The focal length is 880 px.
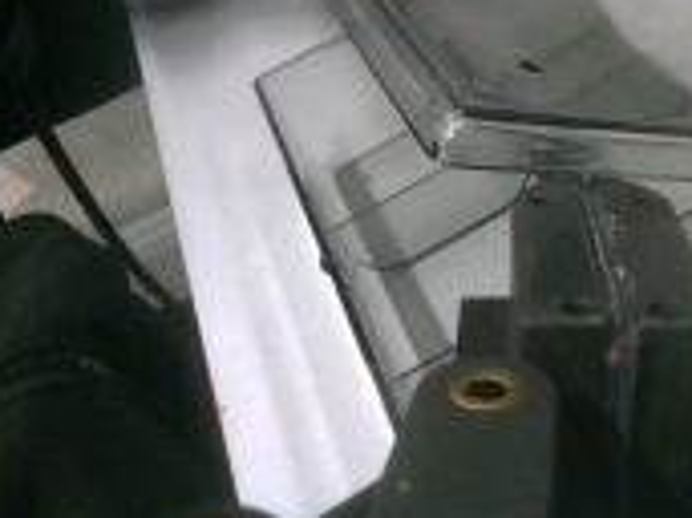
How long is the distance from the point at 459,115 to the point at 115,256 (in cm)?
26.6

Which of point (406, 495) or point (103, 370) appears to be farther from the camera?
point (103, 370)

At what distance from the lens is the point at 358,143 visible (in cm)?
30.6

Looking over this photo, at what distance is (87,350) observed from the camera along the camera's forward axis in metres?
0.26

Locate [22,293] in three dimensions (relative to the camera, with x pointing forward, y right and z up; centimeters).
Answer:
(30.1, -10.0, -1.0)

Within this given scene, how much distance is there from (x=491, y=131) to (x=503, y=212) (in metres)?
0.15

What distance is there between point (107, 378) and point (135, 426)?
0.02m

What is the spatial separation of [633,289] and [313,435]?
16.3cm

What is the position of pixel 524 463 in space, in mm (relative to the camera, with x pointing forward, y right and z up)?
(63, 13, -15)

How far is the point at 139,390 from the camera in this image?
0.866 feet

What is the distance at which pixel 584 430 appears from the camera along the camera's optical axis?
0.08 metres

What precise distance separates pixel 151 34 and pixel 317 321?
0.770 feet

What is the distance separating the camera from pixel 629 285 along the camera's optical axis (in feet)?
0.27

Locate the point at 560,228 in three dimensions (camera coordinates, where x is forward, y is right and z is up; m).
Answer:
(0.092, 0.023, 0.003)

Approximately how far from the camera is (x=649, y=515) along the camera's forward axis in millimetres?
78

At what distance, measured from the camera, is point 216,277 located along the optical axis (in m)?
0.29

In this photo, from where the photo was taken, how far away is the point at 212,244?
306 mm

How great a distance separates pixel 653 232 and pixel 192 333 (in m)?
0.24

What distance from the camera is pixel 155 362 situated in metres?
0.29
